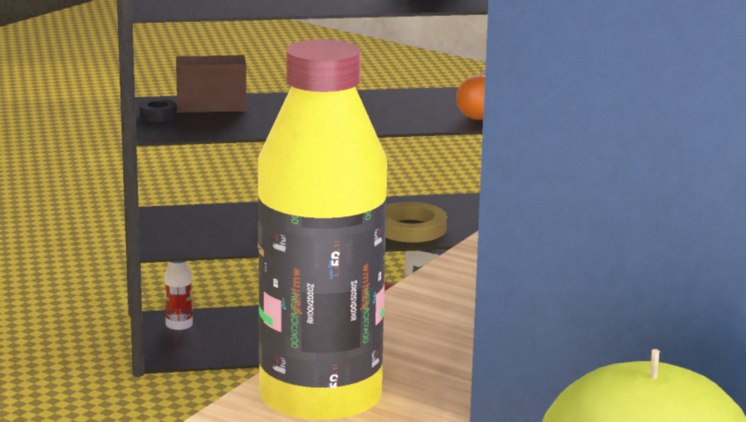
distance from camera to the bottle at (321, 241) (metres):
0.7
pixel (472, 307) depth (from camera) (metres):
0.8
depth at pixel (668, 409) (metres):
0.6
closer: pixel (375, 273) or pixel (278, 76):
pixel (375, 273)
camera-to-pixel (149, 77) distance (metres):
4.2
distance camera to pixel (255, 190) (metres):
3.5
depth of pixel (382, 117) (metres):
2.7
